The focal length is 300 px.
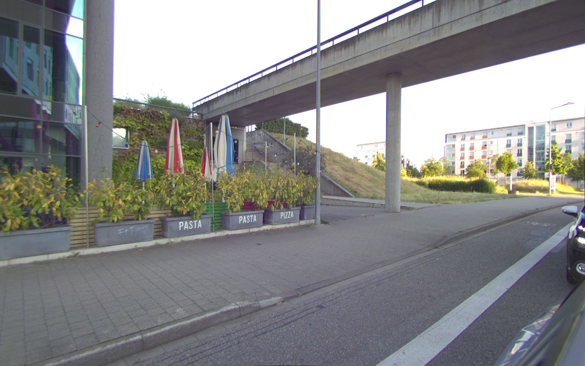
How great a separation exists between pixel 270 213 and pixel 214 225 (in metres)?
1.64

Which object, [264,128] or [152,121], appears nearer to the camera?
[152,121]

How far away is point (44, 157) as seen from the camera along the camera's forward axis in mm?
11741

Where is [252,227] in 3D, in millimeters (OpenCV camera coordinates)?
(-925, 1170, 7712)

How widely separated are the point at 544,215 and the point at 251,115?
16405 millimetres

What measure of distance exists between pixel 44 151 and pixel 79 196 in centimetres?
878

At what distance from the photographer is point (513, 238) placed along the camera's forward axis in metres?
7.57

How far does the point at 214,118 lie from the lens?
2161 cm

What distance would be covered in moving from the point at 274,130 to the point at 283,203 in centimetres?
2100

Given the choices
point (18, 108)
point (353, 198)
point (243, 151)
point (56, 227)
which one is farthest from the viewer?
point (243, 151)

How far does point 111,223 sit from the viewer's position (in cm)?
558

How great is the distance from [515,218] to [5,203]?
14134mm

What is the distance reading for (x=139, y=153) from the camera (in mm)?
15614

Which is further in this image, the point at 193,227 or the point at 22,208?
the point at 193,227

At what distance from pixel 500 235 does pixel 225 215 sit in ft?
23.2

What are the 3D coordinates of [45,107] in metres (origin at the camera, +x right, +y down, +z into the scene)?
(-9.45, -2.68, 11.74)

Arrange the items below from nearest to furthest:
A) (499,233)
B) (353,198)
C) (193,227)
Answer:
(193,227) → (499,233) → (353,198)

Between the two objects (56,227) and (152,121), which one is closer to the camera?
(56,227)

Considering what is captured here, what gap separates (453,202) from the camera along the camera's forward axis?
637 inches

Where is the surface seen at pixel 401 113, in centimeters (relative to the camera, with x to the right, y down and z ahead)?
(460, -258, 1236)

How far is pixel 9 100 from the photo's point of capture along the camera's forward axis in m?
11.1

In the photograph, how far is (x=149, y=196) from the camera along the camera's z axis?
592 cm

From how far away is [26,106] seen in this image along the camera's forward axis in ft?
37.3
